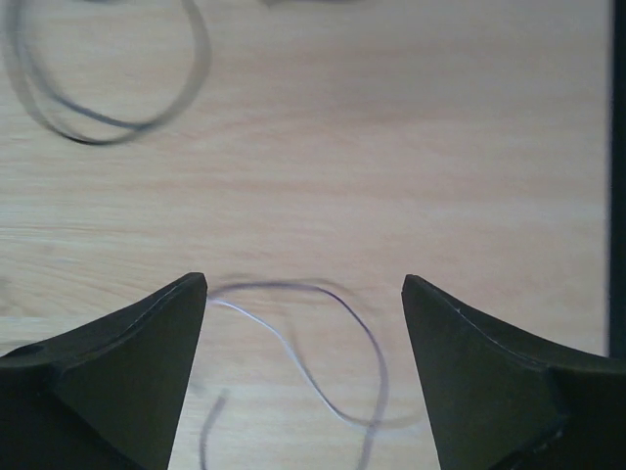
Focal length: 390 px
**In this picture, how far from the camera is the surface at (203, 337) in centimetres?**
About 28.5cm

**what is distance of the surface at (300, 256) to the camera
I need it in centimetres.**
About 27.8cm

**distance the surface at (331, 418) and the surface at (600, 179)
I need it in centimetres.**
About 25.9cm

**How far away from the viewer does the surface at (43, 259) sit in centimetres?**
About 28.4cm

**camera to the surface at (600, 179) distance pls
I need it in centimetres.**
About 26.7cm

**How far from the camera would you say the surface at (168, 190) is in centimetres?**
About 27.7cm

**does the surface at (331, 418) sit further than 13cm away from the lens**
Yes

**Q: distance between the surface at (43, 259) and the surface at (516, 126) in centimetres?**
About 35.7cm

